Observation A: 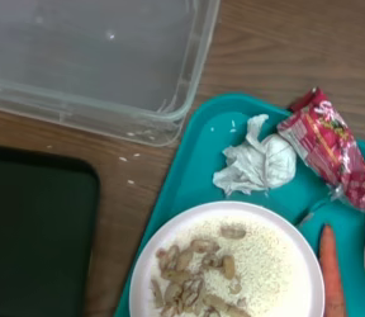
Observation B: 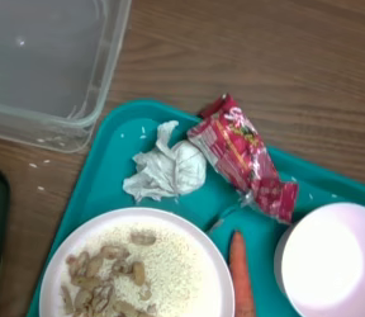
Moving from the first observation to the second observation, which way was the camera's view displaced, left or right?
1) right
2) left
1) right
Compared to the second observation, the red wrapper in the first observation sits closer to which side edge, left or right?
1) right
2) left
1) right
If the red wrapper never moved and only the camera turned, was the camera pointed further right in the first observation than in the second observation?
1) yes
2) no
2) no
